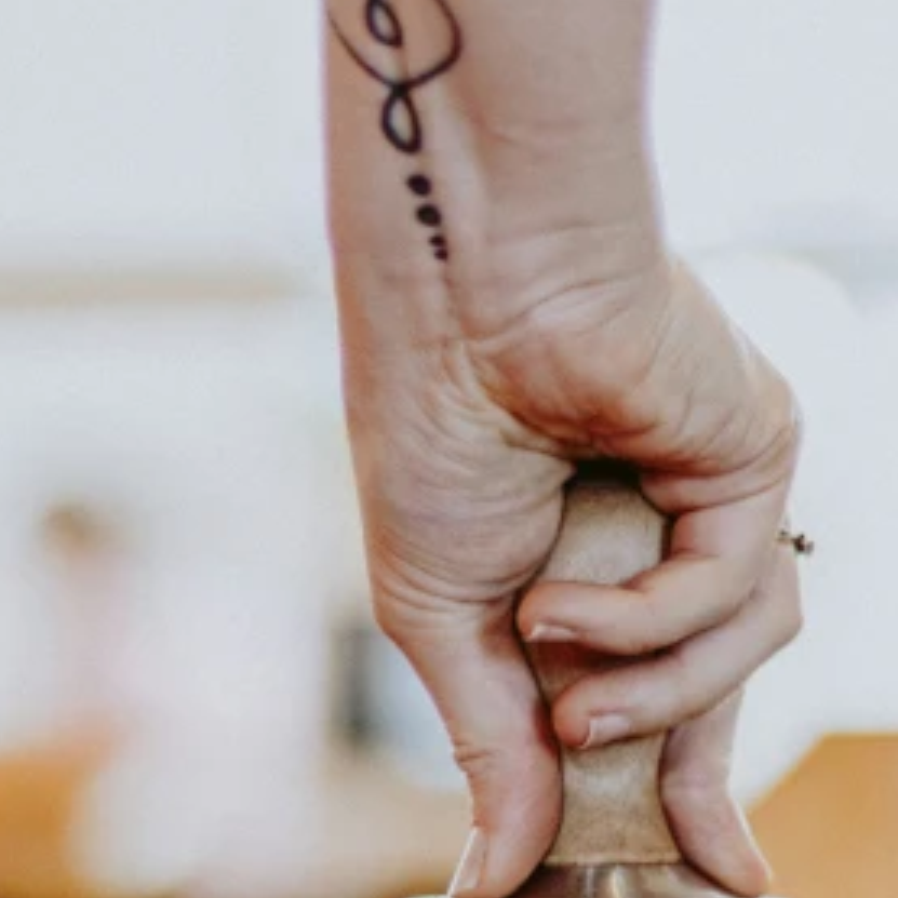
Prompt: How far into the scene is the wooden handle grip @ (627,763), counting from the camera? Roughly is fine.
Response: Around 67 cm

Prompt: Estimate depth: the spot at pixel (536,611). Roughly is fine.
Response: Around 67 cm

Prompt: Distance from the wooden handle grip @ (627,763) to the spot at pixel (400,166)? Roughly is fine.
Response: Around 10 cm

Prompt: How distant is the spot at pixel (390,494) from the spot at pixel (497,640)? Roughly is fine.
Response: Around 3 cm

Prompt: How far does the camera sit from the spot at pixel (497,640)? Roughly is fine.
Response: Around 69 cm

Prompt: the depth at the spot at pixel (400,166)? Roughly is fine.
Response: Around 66 cm

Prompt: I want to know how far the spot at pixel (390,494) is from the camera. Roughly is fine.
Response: Around 68 cm

